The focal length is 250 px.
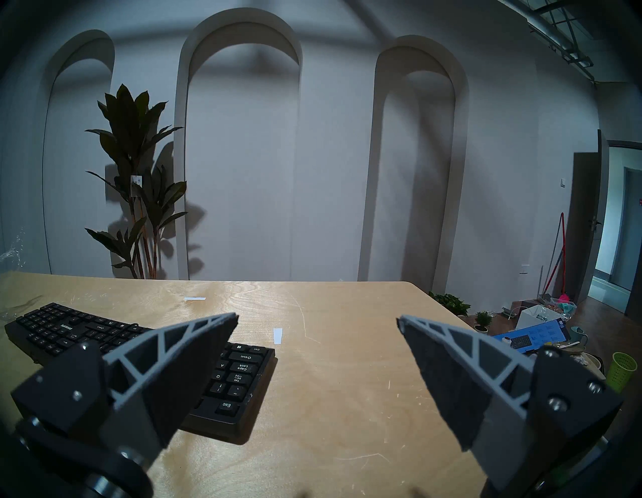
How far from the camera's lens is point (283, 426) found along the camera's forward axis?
22.7cm

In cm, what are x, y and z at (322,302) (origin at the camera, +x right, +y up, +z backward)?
(1.0, -11.6, -50.8)

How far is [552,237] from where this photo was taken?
2267 mm

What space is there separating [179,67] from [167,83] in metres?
0.136

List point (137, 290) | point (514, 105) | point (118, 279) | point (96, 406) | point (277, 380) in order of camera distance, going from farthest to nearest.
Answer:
1. point (514, 105)
2. point (118, 279)
3. point (137, 290)
4. point (277, 380)
5. point (96, 406)

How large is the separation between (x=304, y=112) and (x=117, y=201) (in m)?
1.411

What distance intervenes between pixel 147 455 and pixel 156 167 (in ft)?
5.914

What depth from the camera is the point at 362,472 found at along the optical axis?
18.1 centimetres

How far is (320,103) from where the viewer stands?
1.586 metres

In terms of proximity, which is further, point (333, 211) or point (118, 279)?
point (333, 211)

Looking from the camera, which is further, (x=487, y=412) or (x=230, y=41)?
(x=230, y=41)

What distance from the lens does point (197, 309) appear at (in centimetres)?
44.2

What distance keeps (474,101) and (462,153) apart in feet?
1.465

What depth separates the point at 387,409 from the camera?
0.828ft

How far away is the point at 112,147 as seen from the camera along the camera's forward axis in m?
1.200

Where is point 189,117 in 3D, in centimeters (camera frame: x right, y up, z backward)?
(-92.1, 92.9, -162.9)

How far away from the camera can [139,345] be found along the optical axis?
6.6cm

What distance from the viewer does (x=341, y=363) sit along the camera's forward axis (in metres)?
0.327

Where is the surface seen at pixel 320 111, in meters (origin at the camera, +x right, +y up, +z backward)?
(0.023, 0.915, -1.599)

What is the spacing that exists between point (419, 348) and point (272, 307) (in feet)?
1.339

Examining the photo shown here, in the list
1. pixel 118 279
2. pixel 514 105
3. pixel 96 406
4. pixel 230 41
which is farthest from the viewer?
pixel 514 105

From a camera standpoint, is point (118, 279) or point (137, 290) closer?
point (137, 290)

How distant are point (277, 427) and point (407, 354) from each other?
215mm
